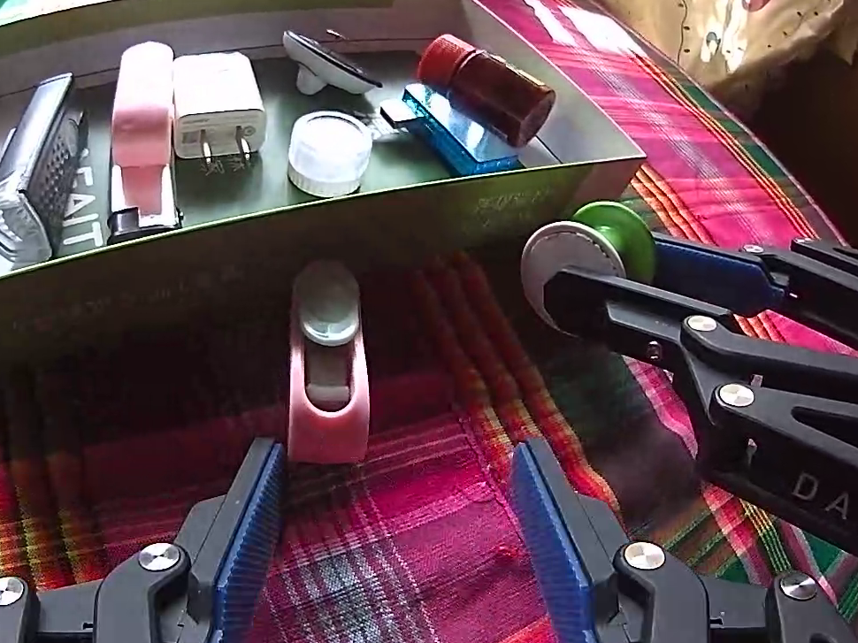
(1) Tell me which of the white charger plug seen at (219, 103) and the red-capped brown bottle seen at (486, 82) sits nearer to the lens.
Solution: The white charger plug
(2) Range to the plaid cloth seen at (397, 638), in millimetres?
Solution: Around 109 mm
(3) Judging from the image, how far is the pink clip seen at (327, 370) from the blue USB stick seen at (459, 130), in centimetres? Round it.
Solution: Around 12 cm
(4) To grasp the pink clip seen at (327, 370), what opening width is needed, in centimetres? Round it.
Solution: Around 2 cm
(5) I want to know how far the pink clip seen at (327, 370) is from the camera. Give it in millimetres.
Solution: Around 126 mm
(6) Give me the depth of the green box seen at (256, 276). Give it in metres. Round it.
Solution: Around 0.14 m
